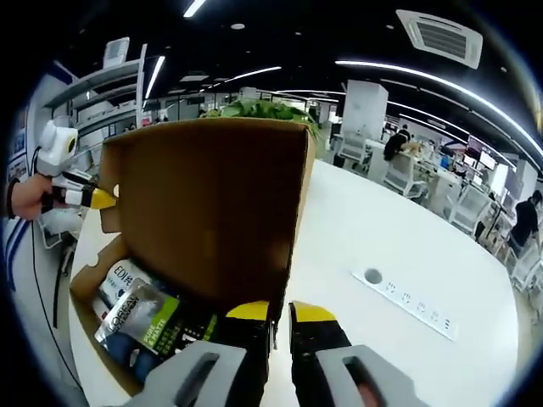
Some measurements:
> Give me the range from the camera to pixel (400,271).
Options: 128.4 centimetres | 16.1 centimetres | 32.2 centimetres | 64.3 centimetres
32.2 centimetres
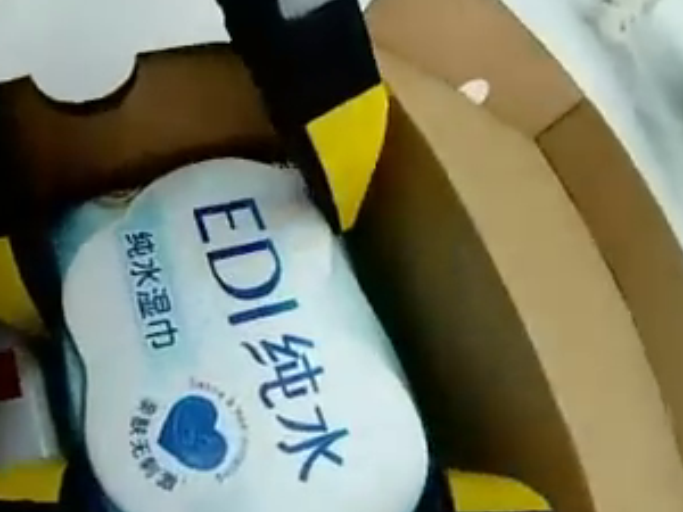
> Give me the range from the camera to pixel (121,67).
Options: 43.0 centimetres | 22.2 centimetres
22.2 centimetres
